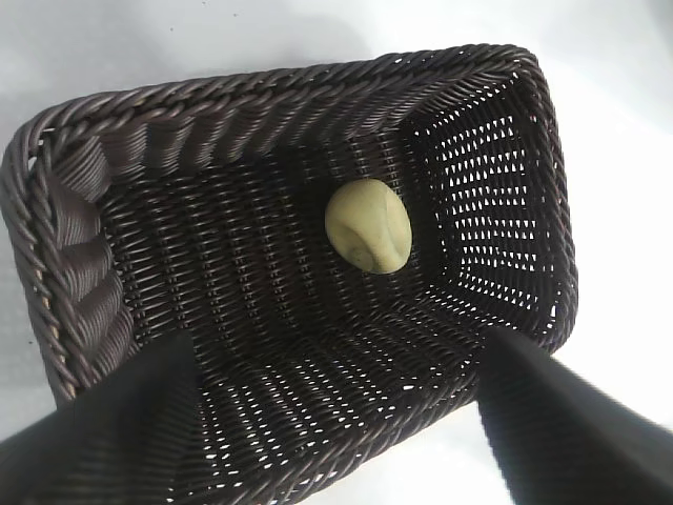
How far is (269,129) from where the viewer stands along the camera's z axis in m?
0.287

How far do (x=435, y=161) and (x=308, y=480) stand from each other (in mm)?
228

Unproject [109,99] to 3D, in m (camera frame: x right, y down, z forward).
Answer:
(-0.090, -0.054, 0.211)

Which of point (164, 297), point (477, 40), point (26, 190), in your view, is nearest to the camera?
point (26, 190)

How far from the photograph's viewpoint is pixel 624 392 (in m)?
0.554

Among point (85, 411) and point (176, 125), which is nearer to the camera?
point (85, 411)

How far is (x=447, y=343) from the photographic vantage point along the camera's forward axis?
33.1cm

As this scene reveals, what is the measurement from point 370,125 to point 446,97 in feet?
0.168

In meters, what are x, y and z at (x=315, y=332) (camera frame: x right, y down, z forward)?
(-0.018, 0.062, 0.355)

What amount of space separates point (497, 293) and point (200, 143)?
0.700ft

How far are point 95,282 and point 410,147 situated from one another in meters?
0.232

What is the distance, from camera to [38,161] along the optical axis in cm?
20.0

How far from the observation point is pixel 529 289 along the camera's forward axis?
1.126 ft

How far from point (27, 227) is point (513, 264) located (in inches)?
10.72

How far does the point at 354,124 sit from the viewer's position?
1.106 feet

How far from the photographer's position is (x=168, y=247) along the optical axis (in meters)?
0.313

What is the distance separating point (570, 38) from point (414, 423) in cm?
39.4

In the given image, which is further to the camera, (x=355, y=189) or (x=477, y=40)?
(x=477, y=40)

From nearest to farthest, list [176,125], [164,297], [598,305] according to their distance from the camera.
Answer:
1. [176,125]
2. [164,297]
3. [598,305]

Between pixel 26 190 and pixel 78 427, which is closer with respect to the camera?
pixel 78 427

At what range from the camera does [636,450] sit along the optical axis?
7.1 centimetres

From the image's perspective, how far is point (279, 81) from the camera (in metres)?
0.243

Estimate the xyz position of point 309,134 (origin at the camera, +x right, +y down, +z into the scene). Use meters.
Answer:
(-0.020, -0.062, 0.322)
